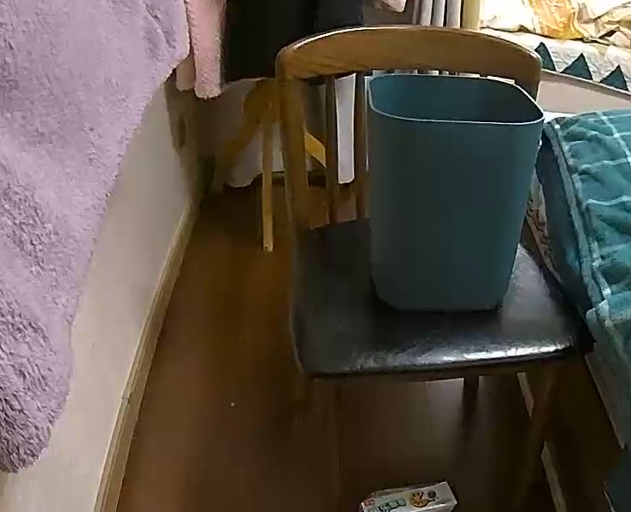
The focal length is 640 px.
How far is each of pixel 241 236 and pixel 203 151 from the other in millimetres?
320

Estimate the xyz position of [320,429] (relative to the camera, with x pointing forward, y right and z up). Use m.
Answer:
(1.275, 0.007, -0.350)

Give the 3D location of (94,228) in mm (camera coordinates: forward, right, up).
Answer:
(715, -255, 38)

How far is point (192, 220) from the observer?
1901mm

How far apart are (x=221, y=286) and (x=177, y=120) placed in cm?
47.6

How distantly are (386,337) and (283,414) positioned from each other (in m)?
0.514

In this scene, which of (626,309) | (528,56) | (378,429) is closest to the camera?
(626,309)

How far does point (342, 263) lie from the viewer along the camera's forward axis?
1.024 meters

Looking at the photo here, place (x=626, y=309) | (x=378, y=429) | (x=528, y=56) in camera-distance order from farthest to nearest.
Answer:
(x=378, y=429), (x=528, y=56), (x=626, y=309)

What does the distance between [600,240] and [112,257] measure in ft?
2.930

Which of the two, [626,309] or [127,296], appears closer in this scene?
[626,309]

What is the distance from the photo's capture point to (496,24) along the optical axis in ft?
6.183

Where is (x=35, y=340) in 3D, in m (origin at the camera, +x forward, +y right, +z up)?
(0.474, -0.223, -0.058)

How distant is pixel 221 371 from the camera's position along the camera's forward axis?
142.5 centimetres

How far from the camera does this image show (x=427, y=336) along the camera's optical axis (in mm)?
872

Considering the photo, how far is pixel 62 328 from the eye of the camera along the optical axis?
0.553m

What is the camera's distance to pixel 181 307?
64.13 inches

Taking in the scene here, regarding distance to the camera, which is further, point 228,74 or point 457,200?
point 228,74

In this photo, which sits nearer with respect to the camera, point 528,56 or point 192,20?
point 528,56

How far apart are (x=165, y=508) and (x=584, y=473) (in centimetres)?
78.9

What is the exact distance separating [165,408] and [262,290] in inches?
17.85

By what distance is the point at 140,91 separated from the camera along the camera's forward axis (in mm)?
910

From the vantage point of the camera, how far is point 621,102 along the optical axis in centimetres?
189.9
